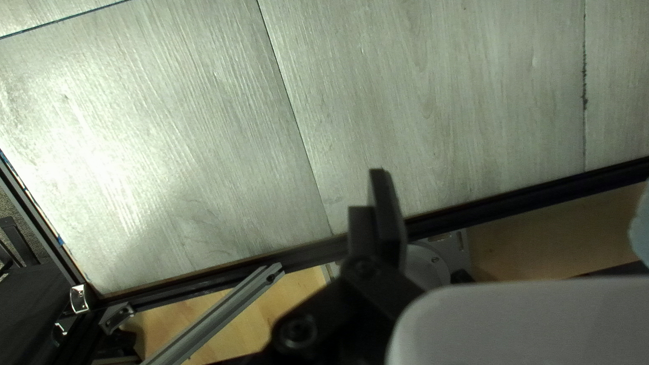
[INFO] the surface at x=577, y=137 observed depth: 47.7cm.
[INFO] lens-to-surface at x=610, y=318 distance: 7.5cm.
[INFO] the surface at x=472, y=277 depth from viewpoint: 56.0cm.
[INFO] the surface at x=582, y=188 depth (from camera): 49.0cm.
[INFO] Euclidean distance the surface at x=582, y=188 to the surface at x=472, y=277: 17.2cm.
[INFO] the surface at x=294, y=168 range from camera: 48.2cm.
[INFO] the surface at x=172, y=346 z distance from camera: 43.8cm.
